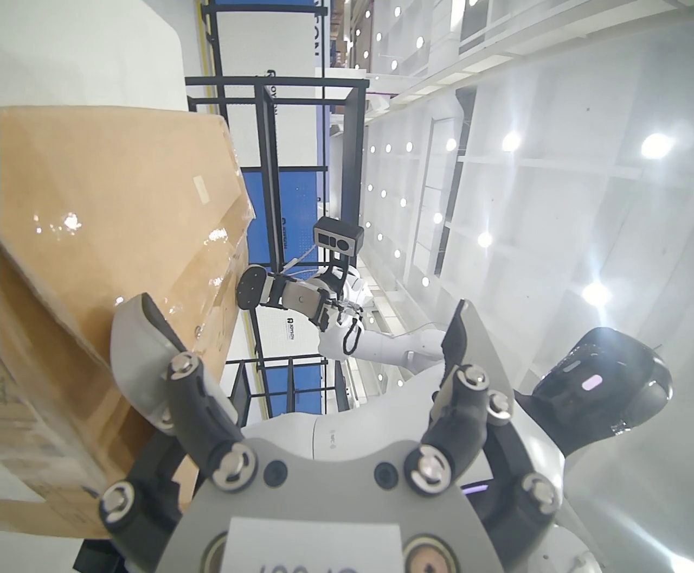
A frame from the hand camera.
**Question:** From this vantage point, how far off is the spot at (136, 82)?
**Answer:** 1.2 ft

**Question:** Which object has the greater depth, the spot at (440, 240) or the spot at (578, 191)?
**Answer:** The spot at (440, 240)

**Question:** Say which is more distant from the camera: the spot at (284, 157) or the spot at (409, 298).
**Answer:** The spot at (409, 298)

**Question:** does the spot at (589, 185) sit further than 30 ft away from the lens
(yes/no)
**Answer:** No

**Question:** Kindly provide the distance between the spot at (440, 240) and the spot at (578, 191).
**Answer:** 7.7 ft

**Question:** Say the depth of the spot at (267, 130).
**Answer:** 3.0 ft

